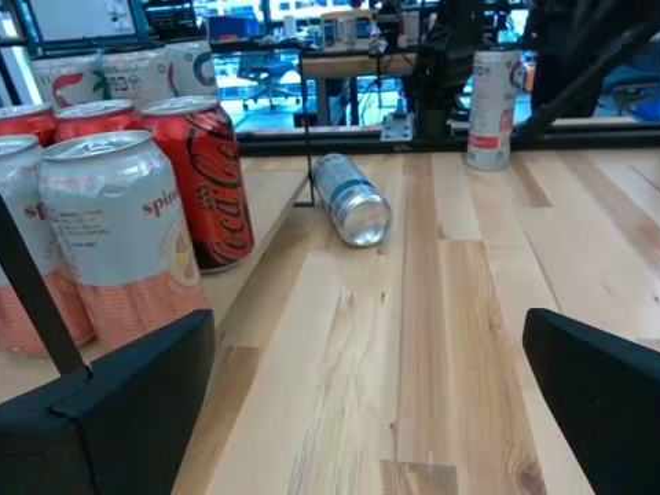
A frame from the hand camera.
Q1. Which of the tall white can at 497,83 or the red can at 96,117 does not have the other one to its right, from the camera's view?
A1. the tall white can

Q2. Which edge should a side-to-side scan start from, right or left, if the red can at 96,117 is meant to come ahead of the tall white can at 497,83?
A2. left

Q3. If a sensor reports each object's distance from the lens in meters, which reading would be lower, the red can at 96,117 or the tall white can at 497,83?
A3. the red can

